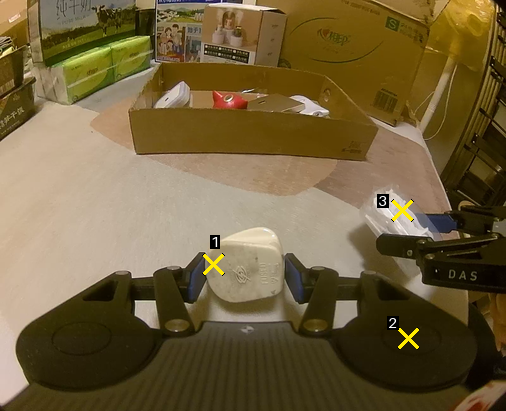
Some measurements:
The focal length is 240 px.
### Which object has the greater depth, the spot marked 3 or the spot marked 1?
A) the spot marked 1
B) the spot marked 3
B)

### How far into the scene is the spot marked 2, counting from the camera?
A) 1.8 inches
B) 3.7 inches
A)

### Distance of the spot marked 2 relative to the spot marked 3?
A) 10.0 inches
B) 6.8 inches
B)

